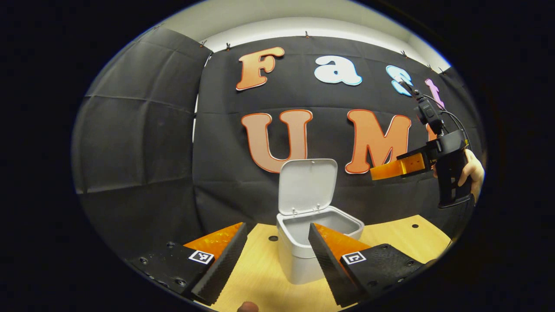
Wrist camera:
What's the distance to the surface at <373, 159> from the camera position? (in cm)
~55.3 centimetres
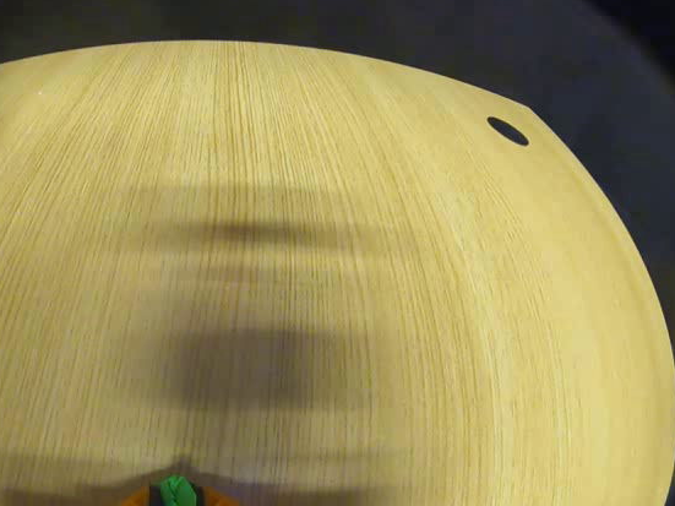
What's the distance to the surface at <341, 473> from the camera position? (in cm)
~14.4 centimetres
